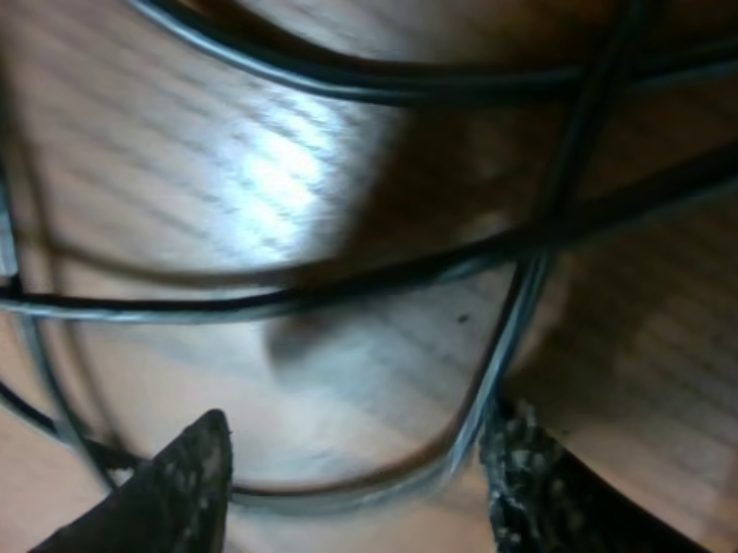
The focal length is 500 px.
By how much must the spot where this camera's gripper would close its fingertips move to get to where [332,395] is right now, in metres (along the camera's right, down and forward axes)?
(-0.003, -0.009, 0.014)

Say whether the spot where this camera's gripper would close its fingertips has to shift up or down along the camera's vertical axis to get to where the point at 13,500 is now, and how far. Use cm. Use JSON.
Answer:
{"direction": "down", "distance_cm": 4.9}

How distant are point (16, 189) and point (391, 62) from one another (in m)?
0.083

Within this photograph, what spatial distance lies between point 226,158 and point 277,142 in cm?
1.0

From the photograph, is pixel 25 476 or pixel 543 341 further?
pixel 25 476

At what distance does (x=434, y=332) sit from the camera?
0.307ft

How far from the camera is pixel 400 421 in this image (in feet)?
0.353

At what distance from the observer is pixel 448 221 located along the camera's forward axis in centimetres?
8.2

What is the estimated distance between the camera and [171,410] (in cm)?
12.6

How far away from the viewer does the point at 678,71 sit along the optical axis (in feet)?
0.210

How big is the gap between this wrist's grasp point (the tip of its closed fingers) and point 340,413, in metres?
0.017

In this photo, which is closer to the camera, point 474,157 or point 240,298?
point 474,157

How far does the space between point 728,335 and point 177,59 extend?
9.8cm

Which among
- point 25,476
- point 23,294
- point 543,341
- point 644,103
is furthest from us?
point 25,476

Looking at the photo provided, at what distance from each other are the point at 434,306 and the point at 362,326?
1.5 centimetres

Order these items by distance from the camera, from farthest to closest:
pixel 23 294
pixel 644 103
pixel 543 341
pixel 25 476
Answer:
pixel 25 476 → pixel 23 294 → pixel 543 341 → pixel 644 103

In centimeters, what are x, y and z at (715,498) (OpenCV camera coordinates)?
(6.6, 4.2, 9.8)

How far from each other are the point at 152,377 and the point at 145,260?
34mm

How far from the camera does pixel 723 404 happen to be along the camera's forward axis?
8.7cm

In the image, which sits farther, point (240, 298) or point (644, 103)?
point (240, 298)

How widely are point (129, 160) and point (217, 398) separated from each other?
0.194 feet

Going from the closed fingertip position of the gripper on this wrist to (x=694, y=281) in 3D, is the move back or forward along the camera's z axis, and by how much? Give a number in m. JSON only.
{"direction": "back", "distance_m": 0.017}

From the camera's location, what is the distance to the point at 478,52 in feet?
0.224

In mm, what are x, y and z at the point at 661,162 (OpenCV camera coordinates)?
(40, -16, 70)

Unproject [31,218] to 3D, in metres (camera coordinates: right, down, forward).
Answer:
(-0.073, -0.012, 0.103)

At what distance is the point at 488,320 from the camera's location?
0.294ft

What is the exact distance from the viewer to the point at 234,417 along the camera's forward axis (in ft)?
0.396
